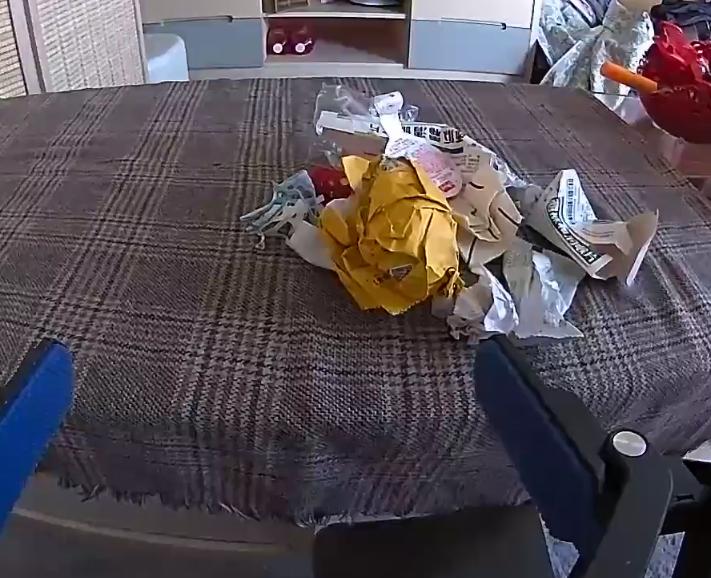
**depth from camera for point (422, 48)
Roughly is fine.**
62 inches

**How far does point (448, 82) lie from the point of view of this shot? Roughly is fine.**
26 inches

**the depth at point (446, 372)? Roughly is fine.**
12 inches

**What distance is point (630, 239) from the camera at? Roughly is fine.**
14 inches

**Does the gap between the lens and point (423, 441) exceed 5.1 inches? Return a boolean.**
True

**From where this photo was taken, how far away is point (401, 220)? Roughly is fine.**
11 inches

